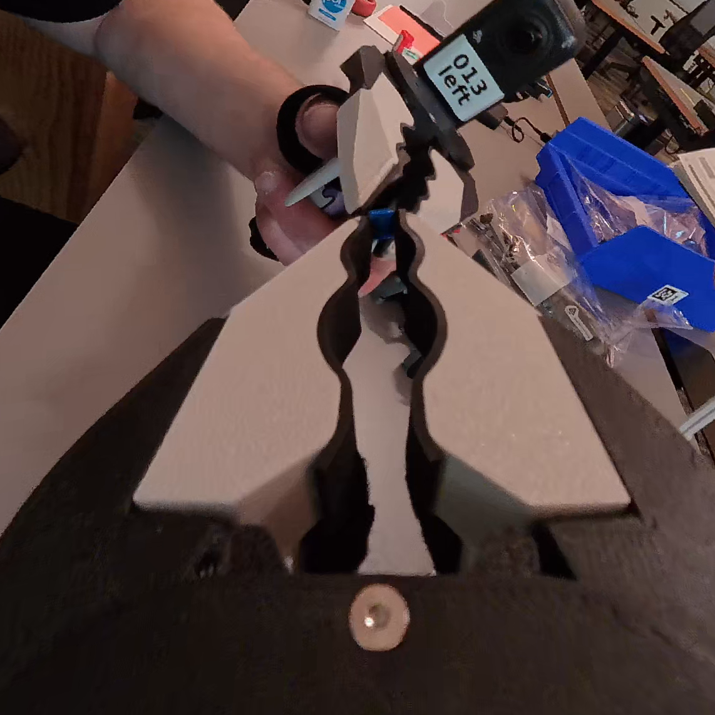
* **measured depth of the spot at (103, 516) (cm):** 7
